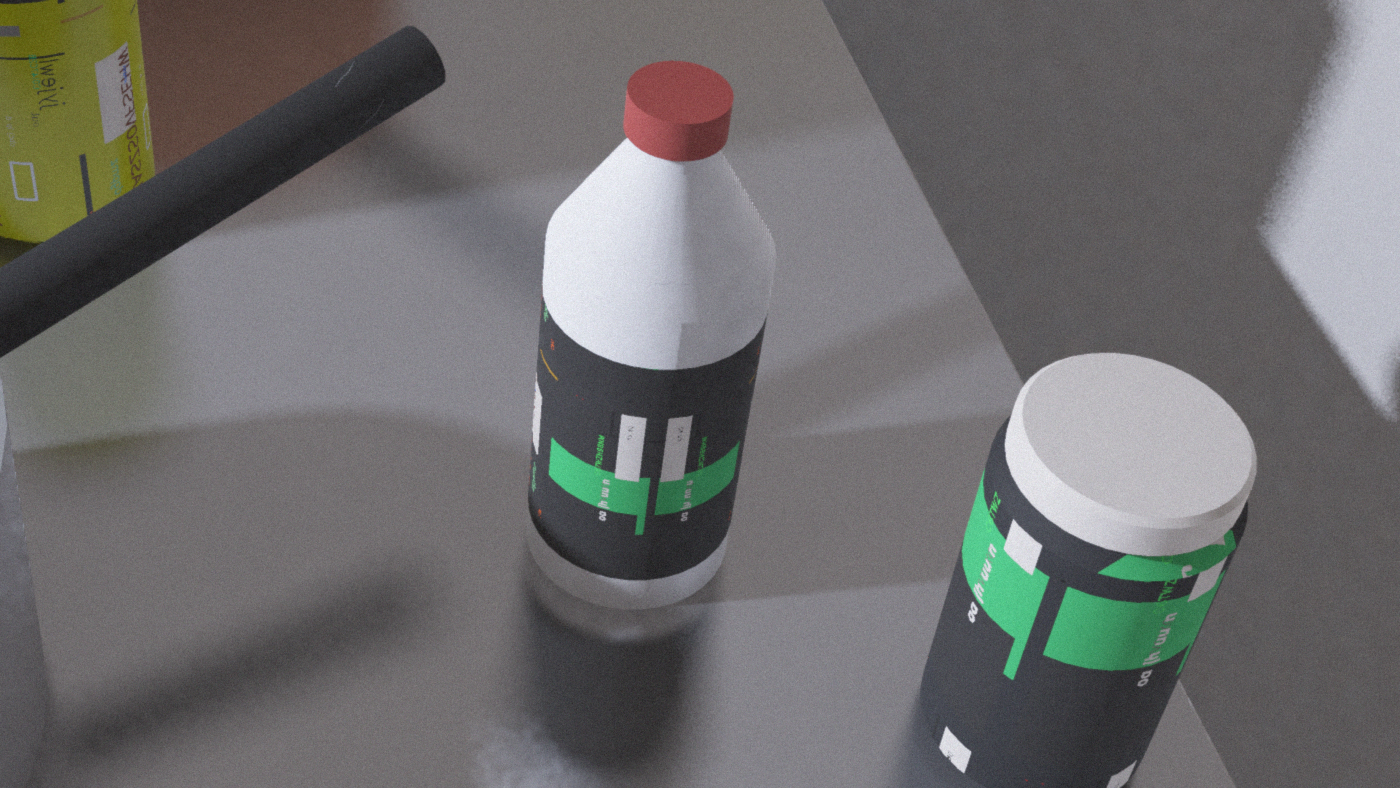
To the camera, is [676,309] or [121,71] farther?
[121,71]

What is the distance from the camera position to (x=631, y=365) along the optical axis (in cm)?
57.5

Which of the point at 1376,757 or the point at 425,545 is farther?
the point at 1376,757

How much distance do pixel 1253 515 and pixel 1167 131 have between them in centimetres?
22.8

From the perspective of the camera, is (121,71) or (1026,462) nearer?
(1026,462)

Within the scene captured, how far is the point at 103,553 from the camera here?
2.115ft

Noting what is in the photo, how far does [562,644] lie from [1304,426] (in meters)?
0.535

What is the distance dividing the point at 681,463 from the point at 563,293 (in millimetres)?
69

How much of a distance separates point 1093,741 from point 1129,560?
0.078 m

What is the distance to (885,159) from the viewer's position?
0.847m

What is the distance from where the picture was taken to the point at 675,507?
62.0cm

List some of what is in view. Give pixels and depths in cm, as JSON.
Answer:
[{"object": "bottle", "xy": [648, 352], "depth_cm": 57.1}]

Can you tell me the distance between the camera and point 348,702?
61.2 cm

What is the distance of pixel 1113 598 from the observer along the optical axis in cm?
53.7

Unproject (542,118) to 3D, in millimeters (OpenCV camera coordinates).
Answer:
(-68, -118, 841)

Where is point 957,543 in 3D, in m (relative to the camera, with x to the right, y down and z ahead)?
(0.090, 0.052, 0.689)

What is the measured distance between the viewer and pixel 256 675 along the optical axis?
0.616m

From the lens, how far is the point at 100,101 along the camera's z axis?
28.08 inches
